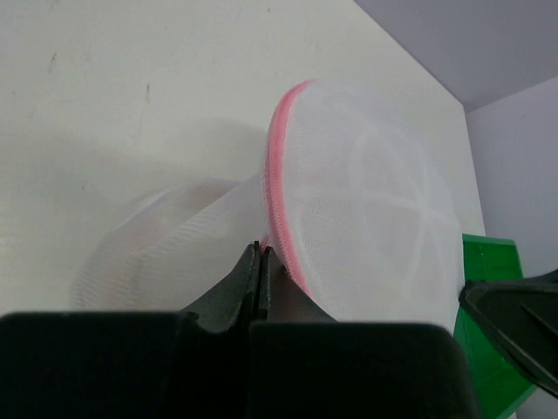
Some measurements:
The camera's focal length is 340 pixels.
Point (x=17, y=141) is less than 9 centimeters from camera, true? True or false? False
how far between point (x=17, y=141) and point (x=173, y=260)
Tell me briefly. Roughly 12.0 centimeters.
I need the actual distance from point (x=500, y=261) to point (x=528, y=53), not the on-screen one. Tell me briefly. I get 40.3 centimeters.
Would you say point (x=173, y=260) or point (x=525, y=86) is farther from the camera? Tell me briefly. Point (x=525, y=86) is the more distant one.
